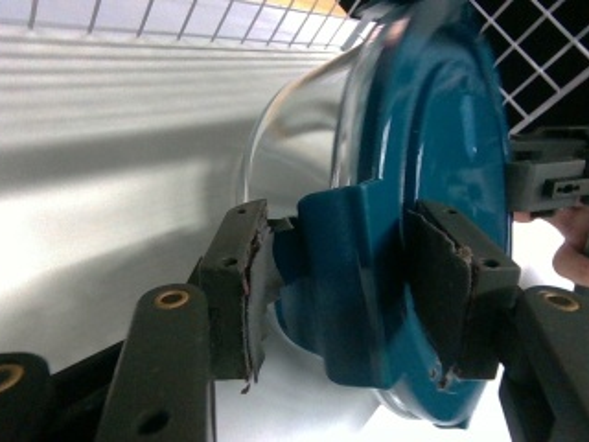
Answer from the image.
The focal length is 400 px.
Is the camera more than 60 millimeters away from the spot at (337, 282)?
yes

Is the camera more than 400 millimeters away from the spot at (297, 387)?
no

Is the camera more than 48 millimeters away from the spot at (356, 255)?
yes

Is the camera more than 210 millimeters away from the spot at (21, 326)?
no

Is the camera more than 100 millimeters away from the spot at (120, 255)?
yes

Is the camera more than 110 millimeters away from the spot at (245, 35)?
yes

